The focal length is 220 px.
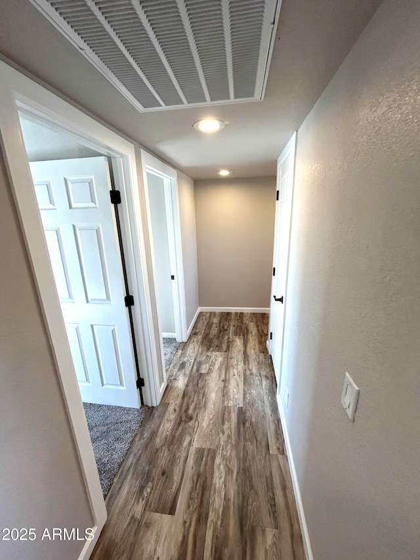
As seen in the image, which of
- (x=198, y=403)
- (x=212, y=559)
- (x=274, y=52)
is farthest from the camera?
(x=198, y=403)

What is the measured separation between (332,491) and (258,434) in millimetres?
982

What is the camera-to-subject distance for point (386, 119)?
1.86 feet

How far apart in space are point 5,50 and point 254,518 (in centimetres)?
229

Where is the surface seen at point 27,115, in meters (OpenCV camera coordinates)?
(-0.69, -0.62, 0.84)

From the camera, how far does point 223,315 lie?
12.6ft

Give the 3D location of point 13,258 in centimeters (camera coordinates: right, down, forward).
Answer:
(-66, -7, 75)

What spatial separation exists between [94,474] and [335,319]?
1.40 metres

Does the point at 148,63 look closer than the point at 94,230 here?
Yes

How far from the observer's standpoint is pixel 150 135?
146 centimetres

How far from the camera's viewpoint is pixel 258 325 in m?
3.45

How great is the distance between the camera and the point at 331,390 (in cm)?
89

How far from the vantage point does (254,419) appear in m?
1.88

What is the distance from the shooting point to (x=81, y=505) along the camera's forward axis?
108 centimetres

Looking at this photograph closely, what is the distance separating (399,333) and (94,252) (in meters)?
1.76

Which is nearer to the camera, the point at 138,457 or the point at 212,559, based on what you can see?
the point at 212,559

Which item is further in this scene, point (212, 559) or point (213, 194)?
point (213, 194)

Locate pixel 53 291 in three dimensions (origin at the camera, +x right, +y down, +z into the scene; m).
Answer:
(-0.63, 0.05, 0.90)

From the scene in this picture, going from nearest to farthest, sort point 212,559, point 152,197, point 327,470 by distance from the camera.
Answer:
point 327,470 → point 212,559 → point 152,197

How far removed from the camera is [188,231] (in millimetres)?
3176

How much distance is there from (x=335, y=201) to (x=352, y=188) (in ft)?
0.48

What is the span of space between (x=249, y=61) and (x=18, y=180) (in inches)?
34.1

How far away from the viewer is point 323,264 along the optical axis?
100cm
